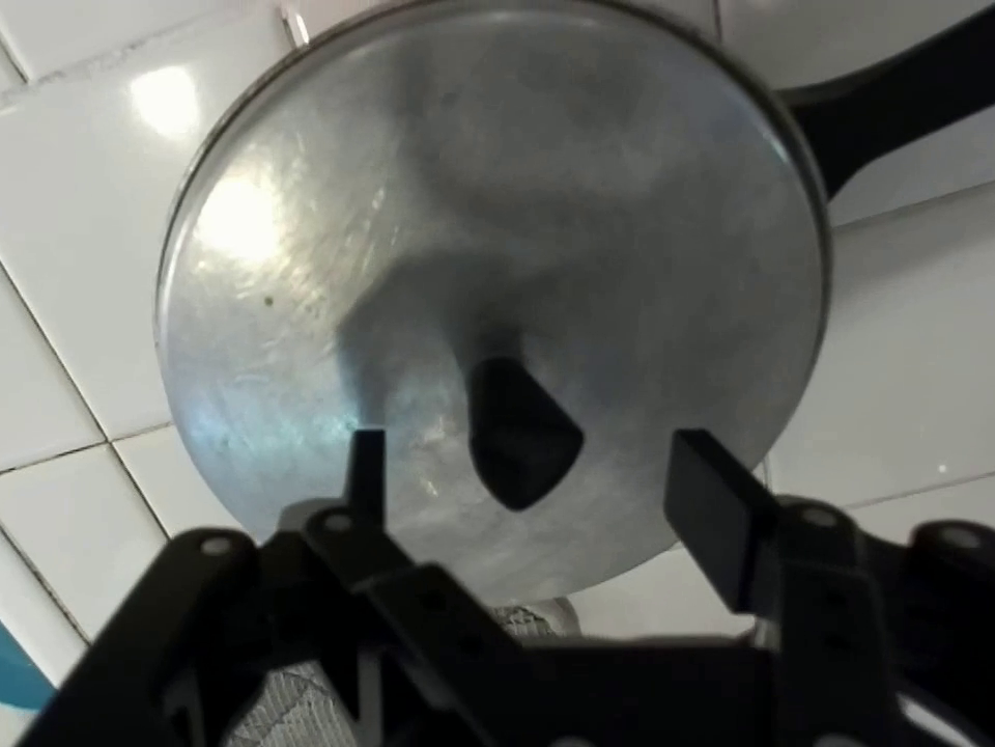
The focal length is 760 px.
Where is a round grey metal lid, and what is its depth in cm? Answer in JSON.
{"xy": [507, 177], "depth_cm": 15.2}
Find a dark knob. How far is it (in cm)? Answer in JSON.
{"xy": [526, 439], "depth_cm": 15.0}
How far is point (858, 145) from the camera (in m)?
0.17
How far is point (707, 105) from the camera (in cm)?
14.5
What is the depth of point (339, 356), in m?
0.17
